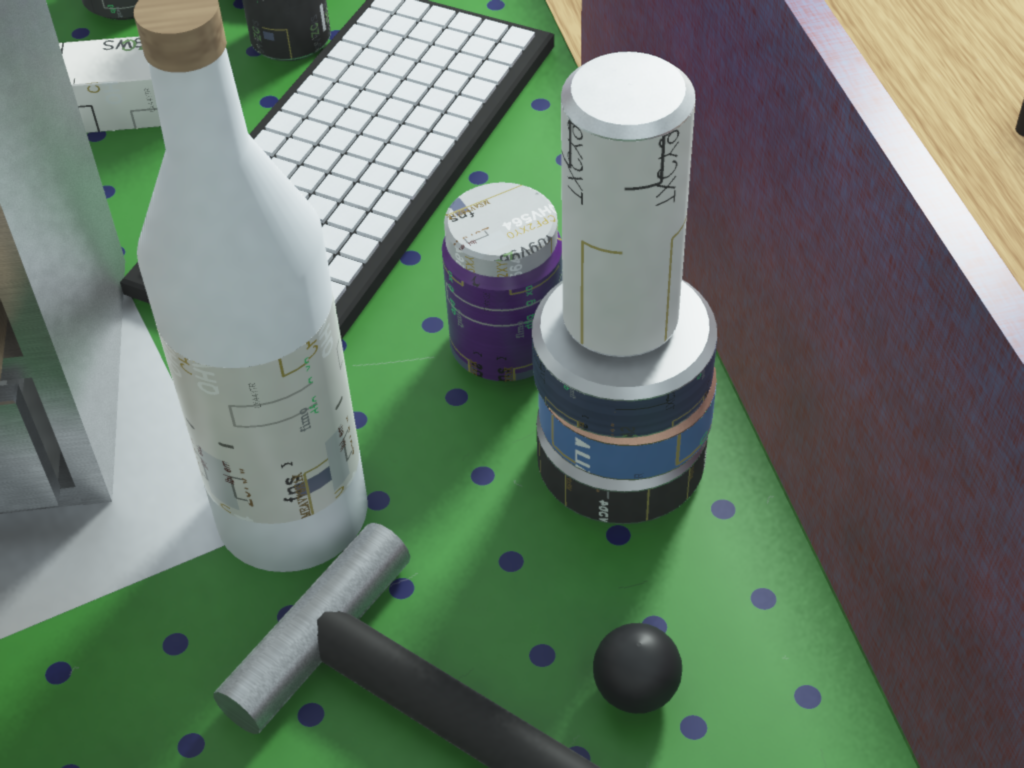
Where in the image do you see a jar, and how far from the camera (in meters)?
(498, 276), 0.774 meters

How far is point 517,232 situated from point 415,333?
0.113 metres

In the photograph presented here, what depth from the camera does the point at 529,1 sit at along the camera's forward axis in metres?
1.057

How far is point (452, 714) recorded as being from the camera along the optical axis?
682mm

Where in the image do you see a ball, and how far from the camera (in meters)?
(637, 668), 0.679 meters

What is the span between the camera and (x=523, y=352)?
815mm

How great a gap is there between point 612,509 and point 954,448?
16.9cm

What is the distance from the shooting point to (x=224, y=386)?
25.90 inches

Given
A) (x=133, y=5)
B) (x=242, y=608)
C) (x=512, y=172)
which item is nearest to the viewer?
(x=242, y=608)

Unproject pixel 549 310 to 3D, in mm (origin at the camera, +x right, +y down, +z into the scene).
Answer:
(17, -34, 726)

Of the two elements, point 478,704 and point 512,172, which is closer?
point 478,704

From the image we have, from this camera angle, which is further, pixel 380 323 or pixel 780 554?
pixel 380 323

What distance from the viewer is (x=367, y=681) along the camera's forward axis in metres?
0.701

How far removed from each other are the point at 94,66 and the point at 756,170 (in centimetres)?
41.0

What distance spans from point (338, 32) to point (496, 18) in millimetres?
103

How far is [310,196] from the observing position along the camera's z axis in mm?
916

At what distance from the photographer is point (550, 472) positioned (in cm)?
77.1

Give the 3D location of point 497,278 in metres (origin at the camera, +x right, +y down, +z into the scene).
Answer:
(-0.007, -0.052, 0.777)

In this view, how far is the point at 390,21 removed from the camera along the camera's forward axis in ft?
3.342
